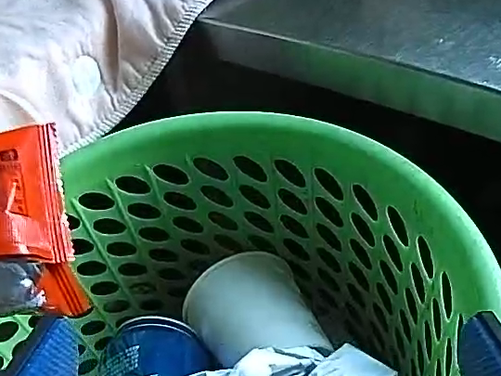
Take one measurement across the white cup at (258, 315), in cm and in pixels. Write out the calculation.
Actual size ≈ 6.1 cm
Opposite edges: (205, 345), (300, 292)
Size in the image = √((300 − 205)² + (345 − 292)²) = 109 px
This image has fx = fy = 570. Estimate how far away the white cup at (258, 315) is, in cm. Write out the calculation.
Depth = focal length × actual size ÷ size in the image = 570 × 6.1 ÷ 109 = 31.9 cm
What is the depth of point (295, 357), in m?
0.251
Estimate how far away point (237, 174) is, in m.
0.321
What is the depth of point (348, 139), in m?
0.283
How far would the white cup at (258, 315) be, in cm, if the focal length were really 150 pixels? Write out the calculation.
Depth = focal length × actual size ÷ size in the image = 150 × 6.1 ÷ 109 = 8.4 cm
